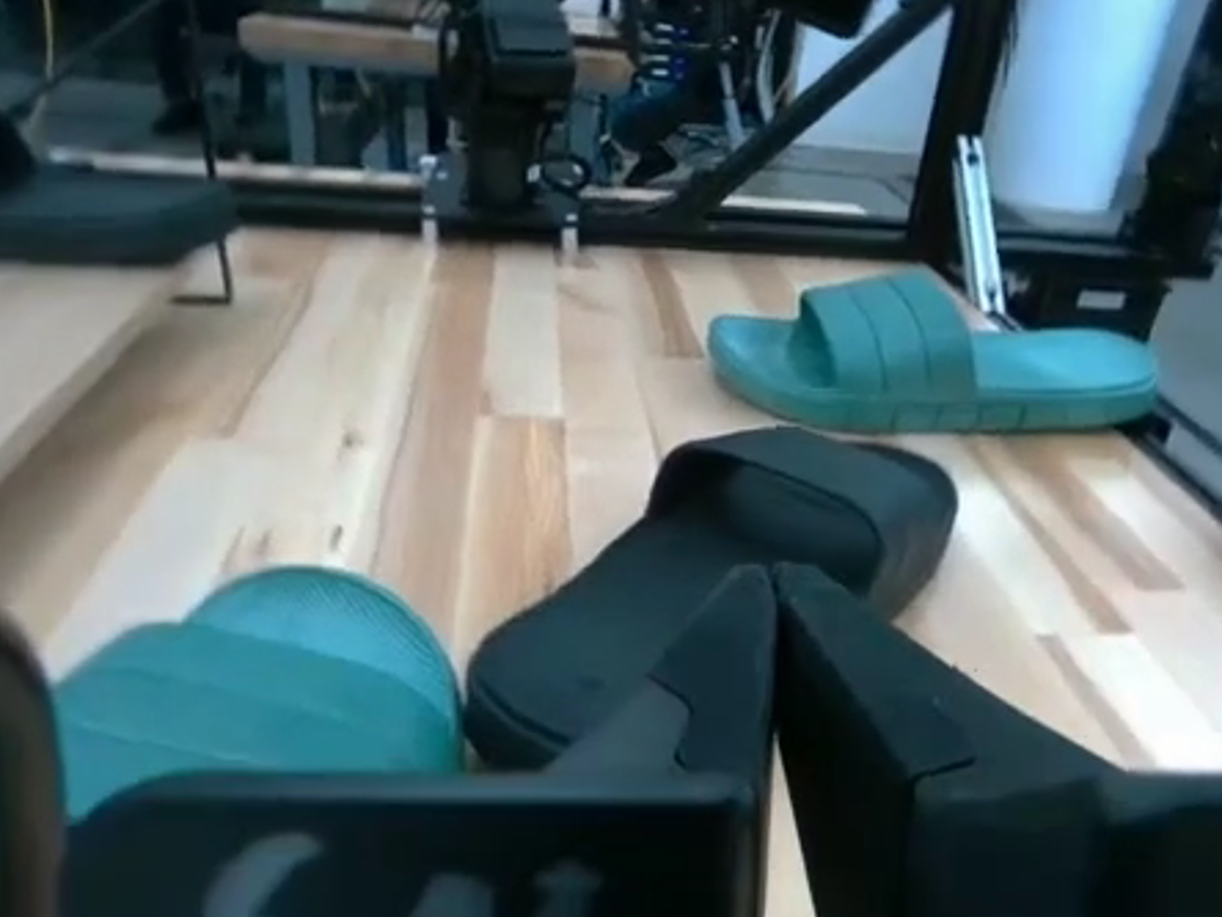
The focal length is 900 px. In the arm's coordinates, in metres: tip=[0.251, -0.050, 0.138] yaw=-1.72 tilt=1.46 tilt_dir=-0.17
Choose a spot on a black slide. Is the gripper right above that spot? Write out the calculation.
Black slide: at (772, 541)
Going straight down, the gripper lands: below the picture
Error right in the picture: about 0.033 m
Error up in the picture: about 0.193 m
Picture right, in the arm's axes = (cos(yaw), sin(yaw)) = (cos(-1.72), sin(-1.72)) = (-0.149, -0.989)
Picture up, in the arm's axes = (-sin(yaw), cos(yaw)) = (0.989, -0.149)
Move = error right * picture right + error up * picture up = 0.033 * (-0.149, -0.989) + 0.193 * (0.989, -0.149) = (0.186, -0.061) m
New position = tip + move = (0.251, -0.050) + (0.186, -0.061) = (0.437, -0.111) m
Distance to move = sqrt(0.186^2 + (-0.061)^2) = 0.196 m
Lined up (within 0.02 m)? 0.196 >= 0.02, so no
